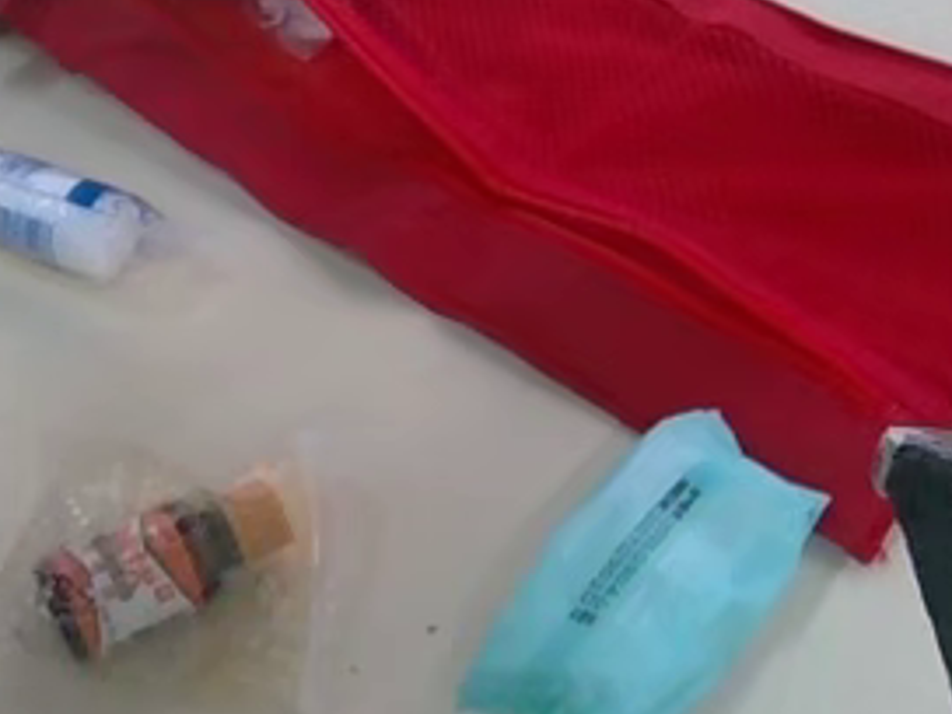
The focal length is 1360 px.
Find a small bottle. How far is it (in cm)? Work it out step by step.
Location: (148, 572)
Edge pixels: (50, 617), (284, 505)
Span in pixels = sqrt((284 - 50)^2 + (617 - 505)^2) = 259 px
Physical span: about 6.5 cm
Depth = focal length * physical span / span in pixels = 1360 * 6.5 / 259 = 34.1 cm
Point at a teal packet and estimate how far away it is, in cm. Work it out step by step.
Location: (652, 582)
Edge pixels: (554, 533), (729, 666)
Span in pixels = sqrt((729 - 554)^2 + (666 - 533)^2) = 220 px
Physical span: about 5.1 cm
Depth = focal length * physical span / span in pixels = 1360 * 5.1 / 220 = 31.5 cm
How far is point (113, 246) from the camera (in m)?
0.403
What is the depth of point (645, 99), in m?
0.426
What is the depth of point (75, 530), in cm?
35.2
